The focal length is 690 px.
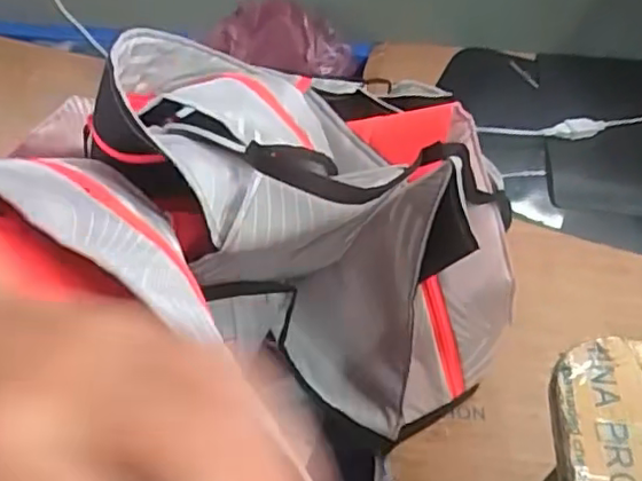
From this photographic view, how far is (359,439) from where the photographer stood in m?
0.564

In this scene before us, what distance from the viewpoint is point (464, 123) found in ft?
1.853

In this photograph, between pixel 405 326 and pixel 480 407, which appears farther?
pixel 480 407

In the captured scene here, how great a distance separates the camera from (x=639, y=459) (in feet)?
1.020

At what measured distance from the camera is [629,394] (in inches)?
13.14

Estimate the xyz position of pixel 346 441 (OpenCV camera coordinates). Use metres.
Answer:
(0.022, 0.168, 0.574)

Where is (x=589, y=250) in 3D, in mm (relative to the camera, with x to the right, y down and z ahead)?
(282, 10, 719)

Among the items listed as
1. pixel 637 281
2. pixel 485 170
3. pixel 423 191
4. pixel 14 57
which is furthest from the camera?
pixel 14 57

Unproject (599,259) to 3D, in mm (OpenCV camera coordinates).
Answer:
(289, 20, 713)

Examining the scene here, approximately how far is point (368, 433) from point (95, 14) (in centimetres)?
88.8

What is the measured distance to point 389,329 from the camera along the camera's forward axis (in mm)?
515

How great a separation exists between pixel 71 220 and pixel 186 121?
0.388ft

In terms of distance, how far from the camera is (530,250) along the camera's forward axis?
707 mm

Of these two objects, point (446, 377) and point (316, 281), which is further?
point (446, 377)

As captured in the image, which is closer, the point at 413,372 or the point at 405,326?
the point at 405,326

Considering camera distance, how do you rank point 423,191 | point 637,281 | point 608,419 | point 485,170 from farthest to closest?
point 637,281
point 485,170
point 423,191
point 608,419

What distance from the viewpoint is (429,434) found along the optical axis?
22.61 inches

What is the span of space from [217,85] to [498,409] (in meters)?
0.360

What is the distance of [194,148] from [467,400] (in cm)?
32.7

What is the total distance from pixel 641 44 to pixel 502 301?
1.949 feet

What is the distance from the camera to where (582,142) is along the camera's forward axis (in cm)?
83.2

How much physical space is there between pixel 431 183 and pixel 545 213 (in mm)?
361

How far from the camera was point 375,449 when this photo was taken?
1.841ft
